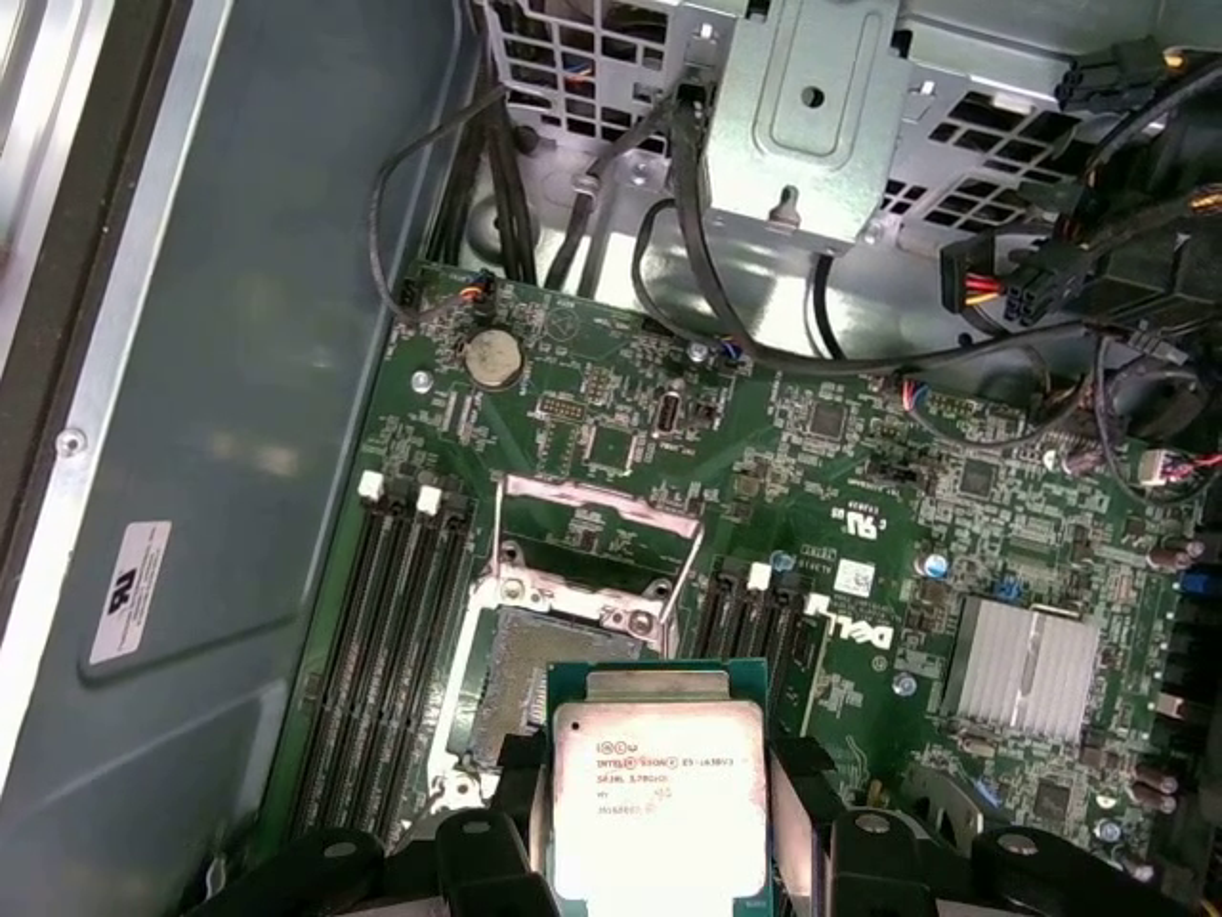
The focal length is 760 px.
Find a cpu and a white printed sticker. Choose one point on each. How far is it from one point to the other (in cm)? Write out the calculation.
Cpu: at (659, 805), depth ≈ 14.7 cm
White printed sticker: at (132, 595), depth ≈ 16.0 cm
Offset in the image plane ≈ 11.9 cm
Depth offset = 16.0 - 14.7 = 1.3 cm
Straight-line distance = √(offset in the image plane² + depth offset²) = √(11.9² + 1.3²) = 12.0 cm
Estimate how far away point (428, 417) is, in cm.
27.4
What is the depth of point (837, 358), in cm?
28.1
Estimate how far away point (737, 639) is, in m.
0.27
